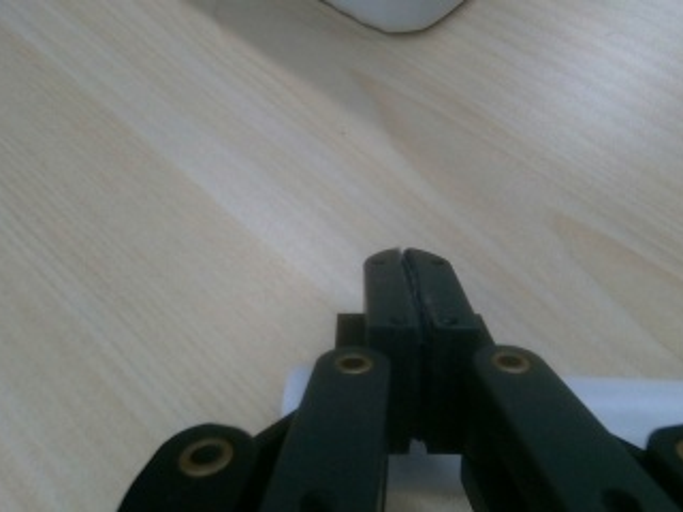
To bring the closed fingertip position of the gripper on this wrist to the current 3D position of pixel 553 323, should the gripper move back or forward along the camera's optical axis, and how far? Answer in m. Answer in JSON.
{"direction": "forward", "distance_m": 0.019}

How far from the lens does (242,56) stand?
0.576ft

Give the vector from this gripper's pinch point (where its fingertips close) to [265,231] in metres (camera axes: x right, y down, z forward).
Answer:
(-0.036, -0.014, 0.032)

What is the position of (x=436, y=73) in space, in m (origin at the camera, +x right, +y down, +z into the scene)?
(0.036, -0.068, 0.171)

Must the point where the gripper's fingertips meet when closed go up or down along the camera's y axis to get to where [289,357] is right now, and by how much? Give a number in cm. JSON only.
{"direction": "down", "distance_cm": 2.1}

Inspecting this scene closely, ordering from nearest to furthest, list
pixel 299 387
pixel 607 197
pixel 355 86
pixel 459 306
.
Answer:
pixel 459 306 < pixel 299 387 < pixel 607 197 < pixel 355 86

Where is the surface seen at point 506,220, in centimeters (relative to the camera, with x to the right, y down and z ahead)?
(5.2, -1.1, 14.5)

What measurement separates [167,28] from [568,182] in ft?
0.524

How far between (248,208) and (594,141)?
0.395 feet

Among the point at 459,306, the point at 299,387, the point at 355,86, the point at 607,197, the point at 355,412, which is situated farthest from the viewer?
the point at 355,86

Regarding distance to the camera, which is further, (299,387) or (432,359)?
(299,387)

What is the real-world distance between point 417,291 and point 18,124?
0.154 metres

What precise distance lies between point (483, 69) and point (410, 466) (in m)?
0.144

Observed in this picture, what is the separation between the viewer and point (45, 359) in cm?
12.8

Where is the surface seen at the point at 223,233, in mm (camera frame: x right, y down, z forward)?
(-36, -7, 144)

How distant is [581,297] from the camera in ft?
0.438

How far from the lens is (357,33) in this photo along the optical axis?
18.0cm

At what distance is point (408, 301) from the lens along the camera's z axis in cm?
8.5

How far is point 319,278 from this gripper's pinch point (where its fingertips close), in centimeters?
3.2

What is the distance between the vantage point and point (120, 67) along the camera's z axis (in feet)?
0.570

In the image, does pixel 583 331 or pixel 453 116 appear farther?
pixel 453 116

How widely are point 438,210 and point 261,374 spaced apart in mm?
73

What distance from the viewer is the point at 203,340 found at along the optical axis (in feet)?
0.424

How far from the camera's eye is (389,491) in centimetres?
8.9

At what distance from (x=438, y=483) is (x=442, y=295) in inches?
1.48

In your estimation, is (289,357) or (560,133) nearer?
(289,357)

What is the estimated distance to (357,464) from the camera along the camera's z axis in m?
0.053
